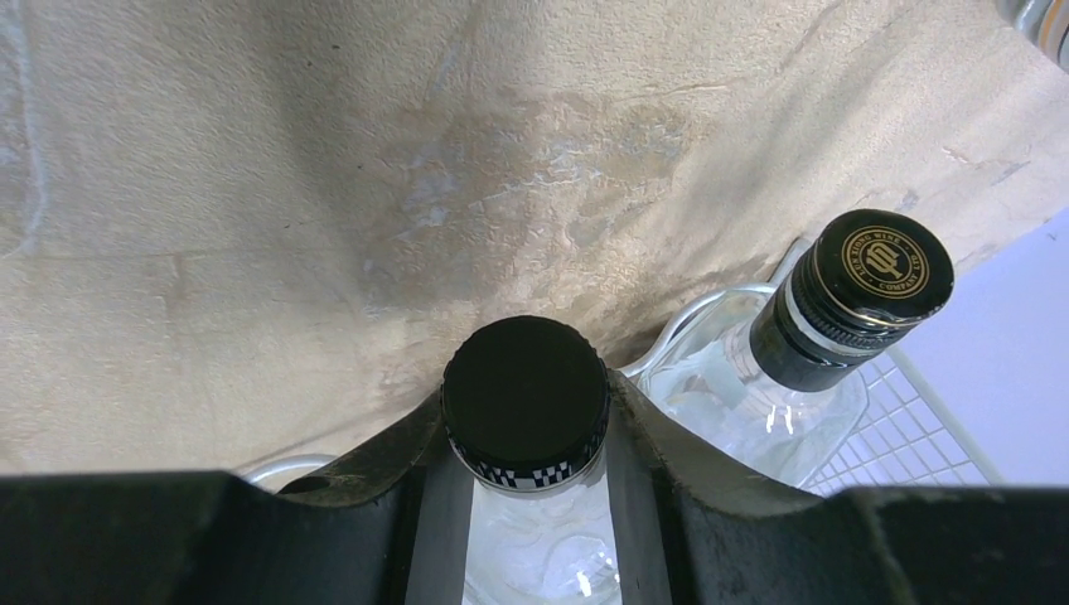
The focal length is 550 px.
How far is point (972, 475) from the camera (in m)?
0.19
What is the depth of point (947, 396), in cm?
51.2
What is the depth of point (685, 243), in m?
0.19
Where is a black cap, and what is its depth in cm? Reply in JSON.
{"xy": [870, 282], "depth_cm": 11.7}
